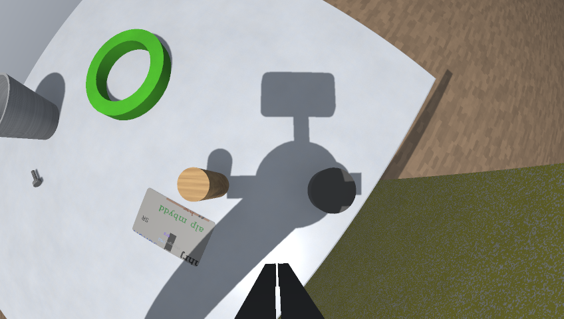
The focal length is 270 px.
Seen from the camera, which is farther off, pixel (18, 223) or the cup at (25, 111)?

My answer is pixel (18, 223).

Seen from the camera, which is farther off, pixel (420, 70) or the cylinder at (332, 190)?

My answer is pixel (420, 70).

Seen from the camera, which is farther off, pixel (391, 223) or the bolt at (36, 181)?

My answer is pixel (391, 223).

Seen from the camera, which is farther off, pixel (437, 163) or the card at (173, 227)?

My answer is pixel (437, 163).

camera to pixel (23, 38) distance pls

About 417 mm.

What's the depth to pixel (136, 276)?

Its depth is about 262 mm.

